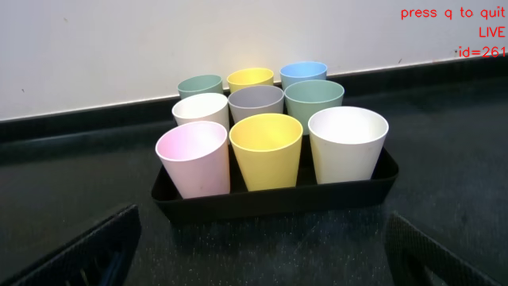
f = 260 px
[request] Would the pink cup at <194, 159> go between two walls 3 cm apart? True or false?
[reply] false
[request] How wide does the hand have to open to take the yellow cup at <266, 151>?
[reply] Around 6 cm, I'd say.
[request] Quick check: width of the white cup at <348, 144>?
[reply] That'd be about 7 cm.
